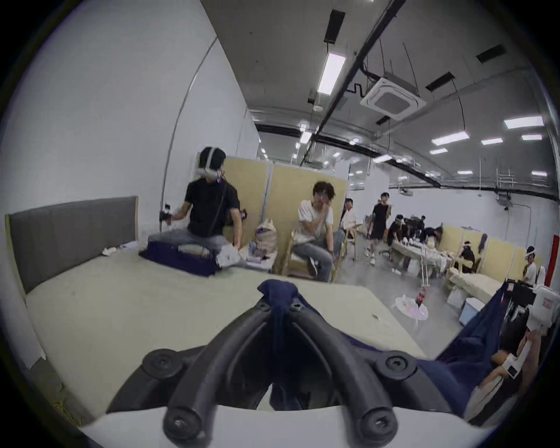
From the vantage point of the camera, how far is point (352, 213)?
329.2cm

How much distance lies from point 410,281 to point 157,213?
4.184 m

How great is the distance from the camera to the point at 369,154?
6.238 metres

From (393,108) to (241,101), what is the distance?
127.47 inches

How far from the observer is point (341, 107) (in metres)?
5.465

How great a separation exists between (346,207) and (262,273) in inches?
109.98

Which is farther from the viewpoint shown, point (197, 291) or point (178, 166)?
point (178, 166)

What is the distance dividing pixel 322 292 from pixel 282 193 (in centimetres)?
137.3

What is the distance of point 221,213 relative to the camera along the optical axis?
4.302 feet

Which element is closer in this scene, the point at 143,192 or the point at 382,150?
the point at 143,192

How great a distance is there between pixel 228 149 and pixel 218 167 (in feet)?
7.420

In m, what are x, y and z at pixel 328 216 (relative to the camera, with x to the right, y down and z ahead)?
(0.538, -0.093, 1.786)

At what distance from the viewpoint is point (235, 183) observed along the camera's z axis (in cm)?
199.4

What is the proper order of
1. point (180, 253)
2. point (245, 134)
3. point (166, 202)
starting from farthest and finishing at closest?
point (245, 134), point (166, 202), point (180, 253)

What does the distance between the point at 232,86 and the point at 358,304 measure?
3.567 meters

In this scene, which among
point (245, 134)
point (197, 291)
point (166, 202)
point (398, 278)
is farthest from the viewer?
point (245, 134)

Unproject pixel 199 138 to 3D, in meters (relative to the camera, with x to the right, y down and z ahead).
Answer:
(-1.086, -1.159, 1.861)

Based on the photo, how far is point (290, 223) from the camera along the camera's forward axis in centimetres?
210.2

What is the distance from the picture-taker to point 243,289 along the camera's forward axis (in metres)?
0.882

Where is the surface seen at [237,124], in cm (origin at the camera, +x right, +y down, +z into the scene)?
(-92.5, -220.8, 313.5)

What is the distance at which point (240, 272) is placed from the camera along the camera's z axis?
1.076 meters

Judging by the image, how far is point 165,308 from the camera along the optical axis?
0.555 meters
